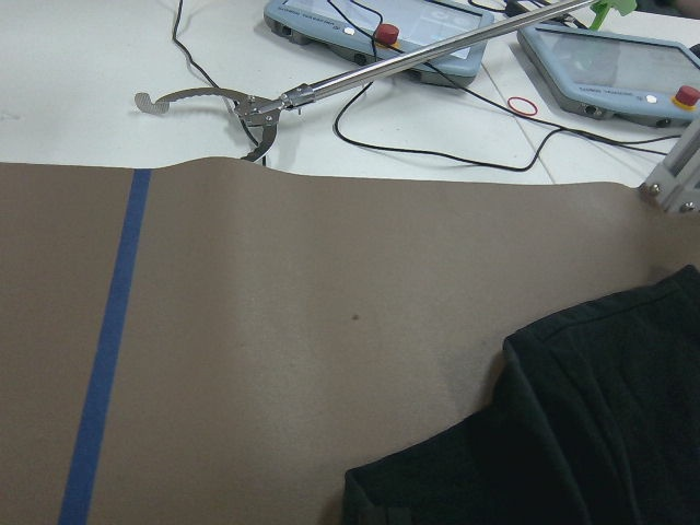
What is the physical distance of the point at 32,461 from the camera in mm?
201

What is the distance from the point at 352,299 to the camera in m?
0.282

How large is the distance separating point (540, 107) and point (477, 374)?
533mm

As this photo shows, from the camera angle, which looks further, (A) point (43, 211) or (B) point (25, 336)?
(A) point (43, 211)

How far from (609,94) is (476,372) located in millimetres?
574

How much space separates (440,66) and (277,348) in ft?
1.684

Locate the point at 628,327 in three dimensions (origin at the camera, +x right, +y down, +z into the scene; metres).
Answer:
(0.163, 0.036, 0.297)

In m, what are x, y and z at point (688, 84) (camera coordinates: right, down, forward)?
(0.501, -0.268, 0.750)

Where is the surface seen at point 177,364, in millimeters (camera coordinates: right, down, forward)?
(-81, 46, 238)

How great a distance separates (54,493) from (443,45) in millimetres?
612

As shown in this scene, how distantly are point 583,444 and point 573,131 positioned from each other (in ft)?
1.704

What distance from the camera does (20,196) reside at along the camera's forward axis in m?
0.290

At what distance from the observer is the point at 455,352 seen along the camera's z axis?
0.271m

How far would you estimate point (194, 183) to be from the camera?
31.5cm

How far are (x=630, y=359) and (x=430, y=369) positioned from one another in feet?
0.383

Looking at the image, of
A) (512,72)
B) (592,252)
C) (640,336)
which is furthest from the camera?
(512,72)

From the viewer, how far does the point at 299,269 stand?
0.948 feet

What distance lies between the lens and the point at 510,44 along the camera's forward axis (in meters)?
0.805

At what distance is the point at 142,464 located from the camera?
0.207 meters

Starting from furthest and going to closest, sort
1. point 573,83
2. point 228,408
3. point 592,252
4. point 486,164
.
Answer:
point 573,83
point 486,164
point 592,252
point 228,408

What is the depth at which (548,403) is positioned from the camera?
0.832ft

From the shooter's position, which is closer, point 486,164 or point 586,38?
point 486,164

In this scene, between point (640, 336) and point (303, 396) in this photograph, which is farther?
point (640, 336)
